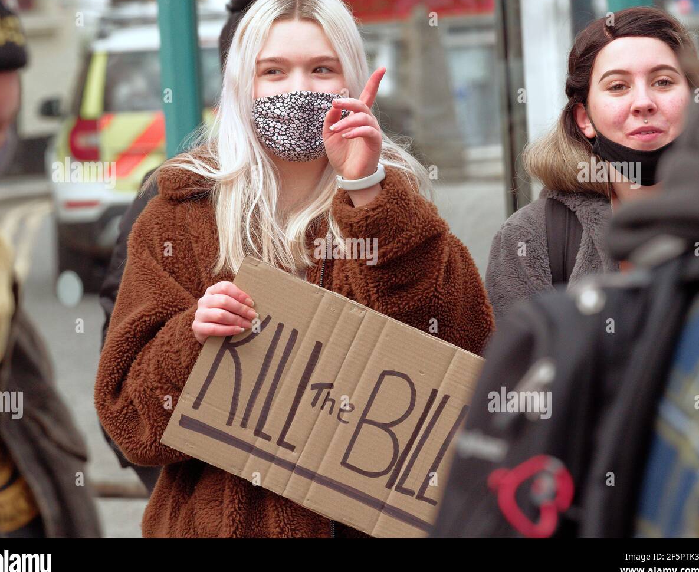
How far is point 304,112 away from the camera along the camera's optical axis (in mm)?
2182

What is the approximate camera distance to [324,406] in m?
1.98

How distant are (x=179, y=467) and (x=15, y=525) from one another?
0.79m

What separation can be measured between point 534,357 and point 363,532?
1061 mm

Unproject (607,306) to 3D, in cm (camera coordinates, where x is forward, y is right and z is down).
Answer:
(100, 25, 2)

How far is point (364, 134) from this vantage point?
205cm

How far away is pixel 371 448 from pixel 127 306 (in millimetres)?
579

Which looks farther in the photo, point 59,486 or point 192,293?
point 192,293

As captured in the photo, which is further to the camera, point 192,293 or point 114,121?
point 114,121

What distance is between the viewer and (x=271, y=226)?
2159mm

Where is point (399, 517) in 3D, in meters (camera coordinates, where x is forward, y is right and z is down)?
(1.97, 0.09, 0.44)

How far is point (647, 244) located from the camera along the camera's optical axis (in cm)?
100

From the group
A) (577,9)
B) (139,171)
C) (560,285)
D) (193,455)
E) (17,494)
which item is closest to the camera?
(17,494)

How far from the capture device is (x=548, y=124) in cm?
284

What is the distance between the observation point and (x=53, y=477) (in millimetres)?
1348

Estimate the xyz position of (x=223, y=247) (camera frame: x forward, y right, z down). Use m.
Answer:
(2.11, -0.26, -0.08)

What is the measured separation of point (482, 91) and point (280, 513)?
5.20 metres

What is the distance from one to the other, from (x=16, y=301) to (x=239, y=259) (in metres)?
0.83

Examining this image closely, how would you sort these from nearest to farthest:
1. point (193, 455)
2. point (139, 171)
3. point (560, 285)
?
1. point (193, 455)
2. point (560, 285)
3. point (139, 171)

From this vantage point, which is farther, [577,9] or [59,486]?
[577,9]

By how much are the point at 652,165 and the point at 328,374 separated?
943 mm

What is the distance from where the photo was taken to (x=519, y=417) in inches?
40.1

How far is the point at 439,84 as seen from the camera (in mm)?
7549
